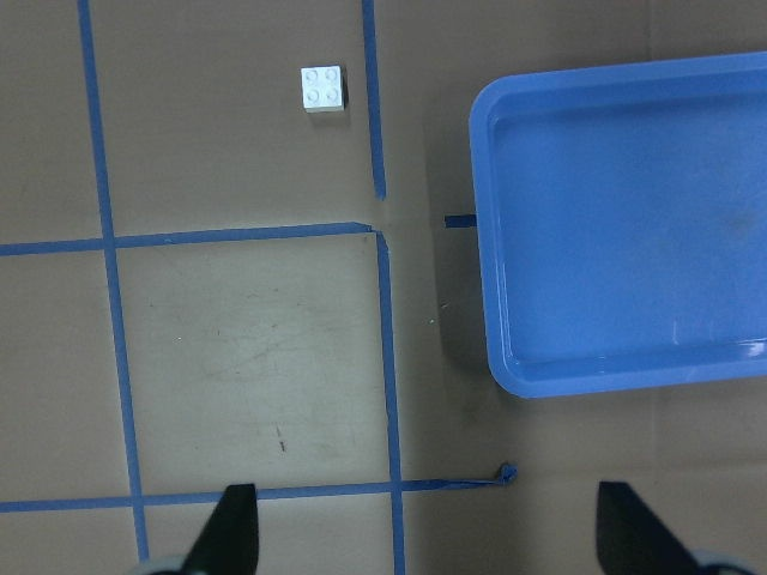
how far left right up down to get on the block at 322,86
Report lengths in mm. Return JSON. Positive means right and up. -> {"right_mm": -68, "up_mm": 190}
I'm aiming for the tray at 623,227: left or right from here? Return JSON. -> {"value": "right"}
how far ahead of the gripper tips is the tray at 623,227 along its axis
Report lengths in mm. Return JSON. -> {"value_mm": 341}
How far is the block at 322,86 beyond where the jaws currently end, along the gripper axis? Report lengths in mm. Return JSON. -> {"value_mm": 323}
